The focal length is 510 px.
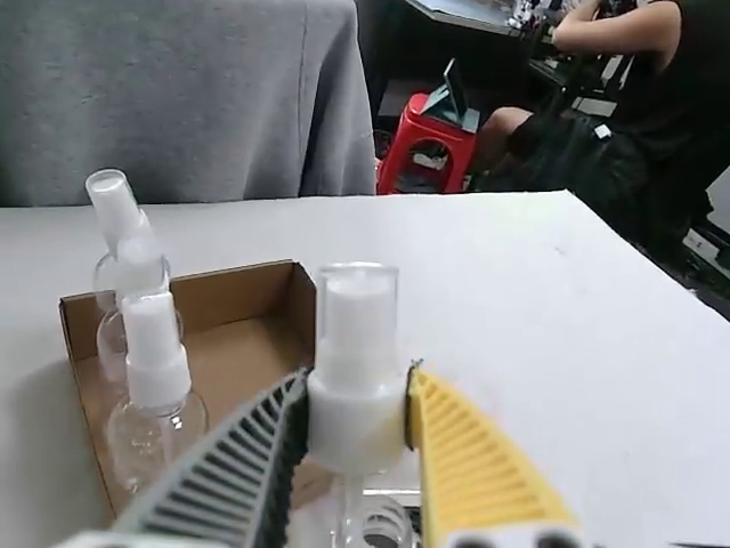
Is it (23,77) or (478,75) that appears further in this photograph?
(478,75)

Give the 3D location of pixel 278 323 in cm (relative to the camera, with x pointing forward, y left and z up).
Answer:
(41.7, 7.1, -3.9)

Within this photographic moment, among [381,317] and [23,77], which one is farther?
[23,77]

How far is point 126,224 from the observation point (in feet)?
0.81

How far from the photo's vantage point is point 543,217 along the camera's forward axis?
2.199ft

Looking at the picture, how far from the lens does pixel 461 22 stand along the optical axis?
1.81 metres

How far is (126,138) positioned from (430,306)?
324mm

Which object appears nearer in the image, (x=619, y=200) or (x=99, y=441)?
(x=99, y=441)

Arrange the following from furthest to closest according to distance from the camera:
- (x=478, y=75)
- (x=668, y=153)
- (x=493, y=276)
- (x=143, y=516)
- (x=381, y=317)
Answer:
1. (x=478, y=75)
2. (x=668, y=153)
3. (x=493, y=276)
4. (x=381, y=317)
5. (x=143, y=516)

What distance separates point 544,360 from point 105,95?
448mm

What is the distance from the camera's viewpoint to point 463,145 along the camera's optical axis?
1719 mm

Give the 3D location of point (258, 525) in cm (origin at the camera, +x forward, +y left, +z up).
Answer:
(8.0, 1.7, -3.9)

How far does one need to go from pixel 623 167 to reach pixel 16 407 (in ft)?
5.16

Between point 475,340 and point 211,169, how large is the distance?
318mm

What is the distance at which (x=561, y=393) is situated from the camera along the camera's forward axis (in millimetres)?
428

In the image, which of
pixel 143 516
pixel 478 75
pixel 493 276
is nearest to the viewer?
pixel 143 516

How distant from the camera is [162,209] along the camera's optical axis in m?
0.51

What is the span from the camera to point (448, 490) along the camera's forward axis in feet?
0.29

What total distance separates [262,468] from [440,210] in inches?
21.92

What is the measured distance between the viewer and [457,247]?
0.57 metres

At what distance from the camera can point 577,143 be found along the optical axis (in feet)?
5.08

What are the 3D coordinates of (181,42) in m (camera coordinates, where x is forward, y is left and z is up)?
(0.448, 0.160, 0.201)

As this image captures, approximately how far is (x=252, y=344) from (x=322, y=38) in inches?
12.36
